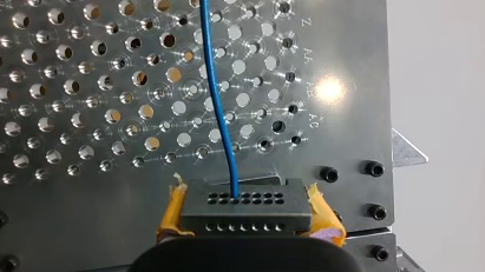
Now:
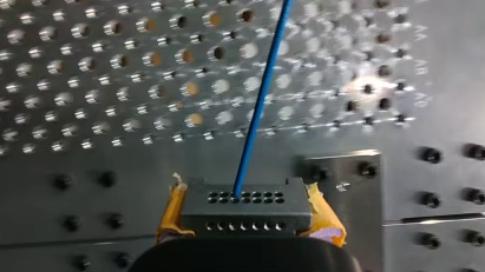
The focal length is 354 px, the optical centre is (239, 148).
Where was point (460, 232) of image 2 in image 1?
[365, 248]
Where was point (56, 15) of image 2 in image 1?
out of view
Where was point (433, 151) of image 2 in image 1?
[330, 170]
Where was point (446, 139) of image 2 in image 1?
[342, 158]
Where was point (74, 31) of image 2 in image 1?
out of view
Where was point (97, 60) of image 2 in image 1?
out of view
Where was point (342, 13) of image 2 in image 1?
[230, 39]
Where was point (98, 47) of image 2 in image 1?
out of view
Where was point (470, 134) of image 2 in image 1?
[363, 152]
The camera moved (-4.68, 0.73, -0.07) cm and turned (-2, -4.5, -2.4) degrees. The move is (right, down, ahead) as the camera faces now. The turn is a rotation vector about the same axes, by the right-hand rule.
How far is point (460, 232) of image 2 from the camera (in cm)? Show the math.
In image 1: (365, 248)
Lens distortion: small
Corrected for the turn = (365, 248) rotated by (2, 4.5, 2.4) degrees = (392, 244)
Shift in x = 392 − 460 = -68 px
Pixels from centre = 392 − 239 = 153 px
Depth = (focal length × move right − pixels from centre × move ahead) ÷ shift = (354 × (-4.68) − 153 × (-0.07)) ÷ (-68) = (-1656.72 − (-10.71)) ÷ (-68) = -1646.01 ÷ (-68) = 24.2 cm
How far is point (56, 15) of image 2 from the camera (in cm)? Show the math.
In image 1: out of view, so can't triangulate
Estimated depth ≈ 21.4 cm
